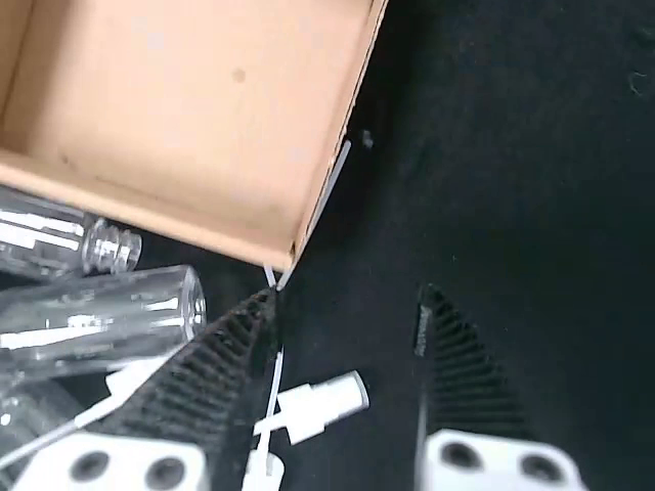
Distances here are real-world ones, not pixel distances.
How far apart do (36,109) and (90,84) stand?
0.095ft

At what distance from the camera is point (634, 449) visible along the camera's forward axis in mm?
245

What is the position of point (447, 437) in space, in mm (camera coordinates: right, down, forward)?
(22, 34, 80)

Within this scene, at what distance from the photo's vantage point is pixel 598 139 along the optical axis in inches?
9.04

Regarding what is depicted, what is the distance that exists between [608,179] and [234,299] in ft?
0.640

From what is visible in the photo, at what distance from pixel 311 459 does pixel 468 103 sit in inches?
7.72

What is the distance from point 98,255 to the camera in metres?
0.213

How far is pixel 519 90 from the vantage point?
0.227 m

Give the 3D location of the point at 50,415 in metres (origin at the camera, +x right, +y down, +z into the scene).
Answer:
(-0.126, 0.081, 0.216)

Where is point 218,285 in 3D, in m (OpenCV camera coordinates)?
(-0.051, 0.022, 0.229)

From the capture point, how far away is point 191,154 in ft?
0.743

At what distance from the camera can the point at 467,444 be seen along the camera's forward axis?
79mm

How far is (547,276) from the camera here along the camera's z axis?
0.235 metres

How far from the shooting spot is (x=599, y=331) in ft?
0.783

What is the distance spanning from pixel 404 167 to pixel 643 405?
179 millimetres

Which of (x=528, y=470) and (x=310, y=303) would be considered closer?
(x=528, y=470)

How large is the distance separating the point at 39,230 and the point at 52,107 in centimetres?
6.2

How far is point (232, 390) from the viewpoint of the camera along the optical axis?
0.318 feet

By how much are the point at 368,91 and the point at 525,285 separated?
0.125 m
